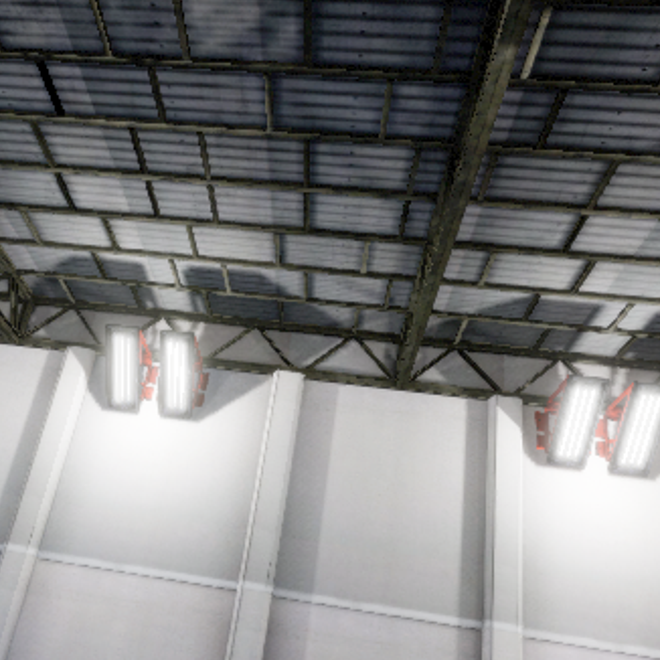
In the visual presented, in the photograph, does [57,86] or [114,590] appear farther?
[114,590]

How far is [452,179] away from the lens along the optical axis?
871cm

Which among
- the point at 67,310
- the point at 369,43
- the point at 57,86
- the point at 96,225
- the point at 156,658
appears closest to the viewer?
the point at 369,43

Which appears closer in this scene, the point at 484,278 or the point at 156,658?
the point at 156,658

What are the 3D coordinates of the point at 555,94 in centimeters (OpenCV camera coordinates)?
(246, -257, 806)

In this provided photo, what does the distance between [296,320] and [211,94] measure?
5.20 meters

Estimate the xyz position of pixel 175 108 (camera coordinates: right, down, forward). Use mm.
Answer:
(-2048, -2808, 8603)

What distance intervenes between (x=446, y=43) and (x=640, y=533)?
8.17 metres

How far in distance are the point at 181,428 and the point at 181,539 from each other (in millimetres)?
2067

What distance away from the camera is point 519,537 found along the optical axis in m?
10.6

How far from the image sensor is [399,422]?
1180 centimetres

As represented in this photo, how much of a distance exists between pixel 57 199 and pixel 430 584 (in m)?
8.64

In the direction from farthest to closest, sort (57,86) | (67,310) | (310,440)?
1. (67,310)
2. (310,440)
3. (57,86)

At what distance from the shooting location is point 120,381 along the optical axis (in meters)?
11.5

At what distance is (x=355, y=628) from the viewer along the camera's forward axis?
9901 millimetres

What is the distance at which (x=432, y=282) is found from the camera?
926cm

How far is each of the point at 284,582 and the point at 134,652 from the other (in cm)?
266

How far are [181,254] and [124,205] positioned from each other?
1.33m

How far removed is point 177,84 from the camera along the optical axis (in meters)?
8.29

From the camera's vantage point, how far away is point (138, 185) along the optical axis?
9.87 metres

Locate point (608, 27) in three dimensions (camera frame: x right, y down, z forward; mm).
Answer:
(2723, -2965, 7363)

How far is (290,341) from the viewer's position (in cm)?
1264

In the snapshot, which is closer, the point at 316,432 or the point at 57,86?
the point at 57,86
